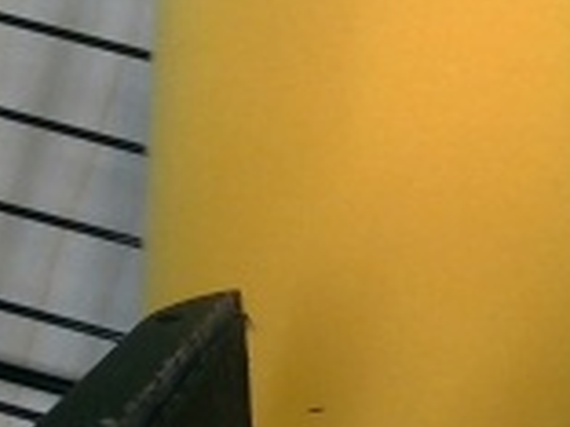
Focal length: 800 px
Prompt: For this image, determine the depth of the spot at pixel [202, 118].
Response: 12.9 cm.

Prompt: How distant is the spot at pixel [370, 242] from the spot at pixel [531, 140]?
Response: 2.9 cm.

Prompt: How far does the spot at pixel [531, 140] lie from the point of view of this shot?
Response: 11.7 cm.

Prompt: In the actual world, the spot at pixel [202, 118] is how far from the spot at pixel [454, 180]?
Response: 4.0 cm.

Prompt: I need to know if the spot at pixel [370, 242] is closer than 23 cm to the camera. (Y/N)
Response: Y.

Prompt: Give me the range from the camera to the spot at pixel [268, 235].
Response: 12.4 cm.

Prompt: 20 cm — is the spot at pixel [275, 355] closer than that to the camera? (Y/N)
Response: Y.

